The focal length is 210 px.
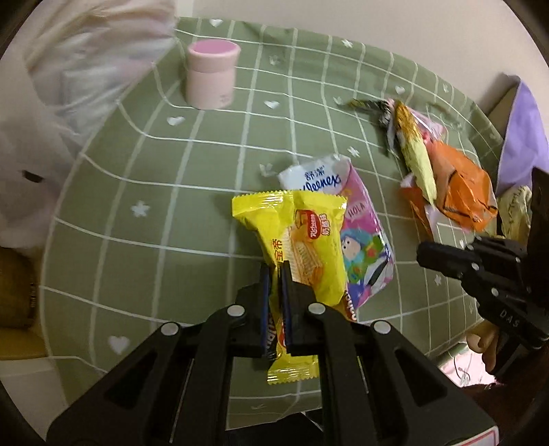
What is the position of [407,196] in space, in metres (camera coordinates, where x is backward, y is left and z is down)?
(-0.204, -0.157, -0.028)

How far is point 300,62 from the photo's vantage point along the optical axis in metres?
0.217

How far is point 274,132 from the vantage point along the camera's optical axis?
0.618 feet

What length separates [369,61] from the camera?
7.96 inches

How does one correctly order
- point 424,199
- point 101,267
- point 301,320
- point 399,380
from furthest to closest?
point 424,199 → point 101,267 → point 301,320 → point 399,380

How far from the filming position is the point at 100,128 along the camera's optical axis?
10.2 centimetres

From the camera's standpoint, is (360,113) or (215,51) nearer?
(215,51)

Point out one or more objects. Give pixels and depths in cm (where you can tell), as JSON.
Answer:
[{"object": "yellow wafer packet", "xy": [302, 237], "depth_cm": 12.3}, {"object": "green checked tablecloth", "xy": [154, 192], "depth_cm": 14.1}, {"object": "purple cushion", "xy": [525, 137]}]

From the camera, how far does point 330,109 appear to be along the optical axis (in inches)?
8.87

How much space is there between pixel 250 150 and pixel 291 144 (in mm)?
41

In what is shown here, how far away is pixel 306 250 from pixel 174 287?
0.087m

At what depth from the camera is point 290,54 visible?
209 millimetres

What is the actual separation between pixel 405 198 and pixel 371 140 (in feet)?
0.265

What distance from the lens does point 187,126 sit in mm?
169

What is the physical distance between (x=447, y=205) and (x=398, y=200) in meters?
0.096

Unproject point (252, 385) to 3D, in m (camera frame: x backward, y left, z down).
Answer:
(-0.110, 0.012, 0.111)

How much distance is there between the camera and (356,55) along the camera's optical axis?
7.83 inches

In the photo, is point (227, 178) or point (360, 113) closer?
point (227, 178)
